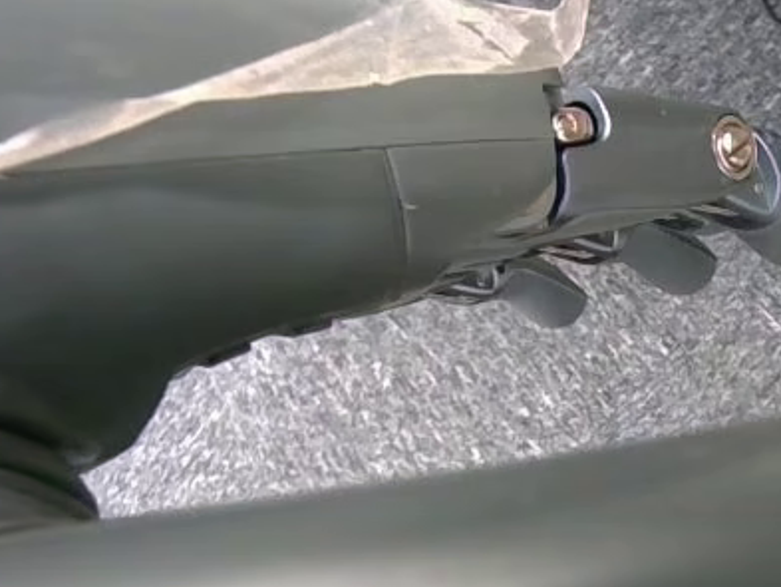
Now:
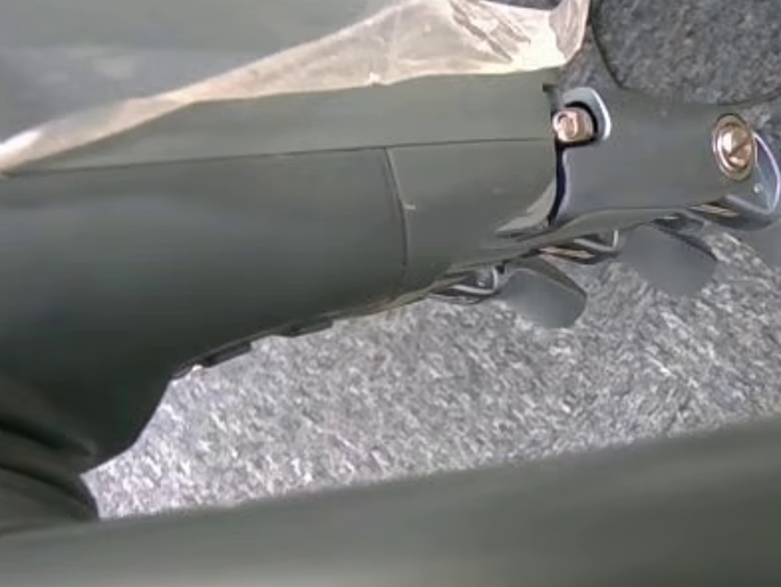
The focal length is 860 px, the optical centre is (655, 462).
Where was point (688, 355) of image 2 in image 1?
out of view
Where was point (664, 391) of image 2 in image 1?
[771, 346]
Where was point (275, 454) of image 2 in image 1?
[358, 353]
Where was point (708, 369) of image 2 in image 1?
out of view
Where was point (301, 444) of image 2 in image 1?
[385, 347]
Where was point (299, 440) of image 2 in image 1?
[383, 342]
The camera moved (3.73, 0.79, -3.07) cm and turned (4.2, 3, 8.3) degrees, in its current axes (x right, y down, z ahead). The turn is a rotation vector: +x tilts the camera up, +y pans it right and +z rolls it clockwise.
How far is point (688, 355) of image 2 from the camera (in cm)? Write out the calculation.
In image 1: out of view, so can't triangulate
Estimated depth ≈ 70.9 cm
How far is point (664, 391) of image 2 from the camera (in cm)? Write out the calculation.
In image 1: (771, 346)
Lens distortion: small
Without the rotation = (771, 346) rotated by (-4.2, -3, -8.3) degrees = (712, 398)
Parallax in x = 712 − 664 = 48 px
Pixels from centre = 712 − 655 = 57 px
Depth = (focal length × move right − pixels from centre × move ahead) / parallax = (860 × 3.73 − 57 × (-3.07)) / 48 = (3207.8 − (-174.99)) / 48 = 3382.79 / 48 = 70.5 cm
